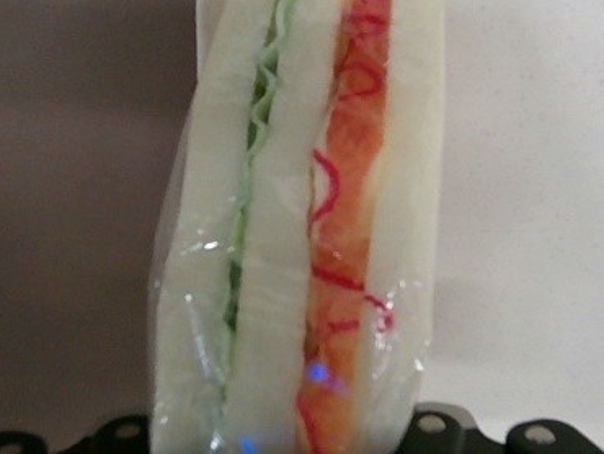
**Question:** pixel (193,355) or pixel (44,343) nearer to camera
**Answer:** pixel (193,355)

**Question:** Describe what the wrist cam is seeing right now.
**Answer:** A sandwich in clear plastic wrap stands lengthwise in the middle of the view, with white bread, a green layer and an orange-red layer showing. Behind it the background is dark greyish brown on the left and pale on the right. Black gripper parts show along the bottom edge.

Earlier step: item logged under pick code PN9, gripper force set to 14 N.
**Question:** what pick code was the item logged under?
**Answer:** Pick code PN9

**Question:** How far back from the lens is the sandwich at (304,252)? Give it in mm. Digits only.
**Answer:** 109

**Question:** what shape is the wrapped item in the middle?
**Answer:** It's a long, narrow block, roughly rectangular from this side.

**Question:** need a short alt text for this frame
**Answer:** A plastic-wrapped white bread sandwich with green and orange-red fillings, seen above a black gripper.

